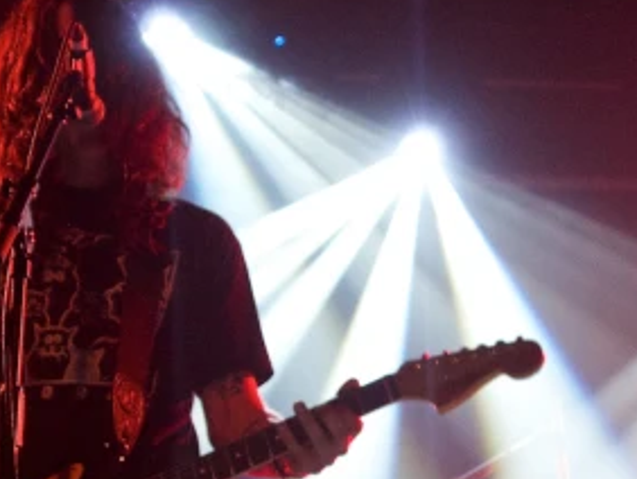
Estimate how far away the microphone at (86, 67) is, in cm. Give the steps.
Opposite edges: (81, 23), (93, 121)
Physical span parallel to the image plane ≈ 15.6 cm
Apparent span = √((93 − 81)² + (121 − 23)²) = 99 px
Focal length ≈ 1450 px
Depth = focal length × physical span / apparent span = 1450 × 15.6 / 99 = 228.5 cm
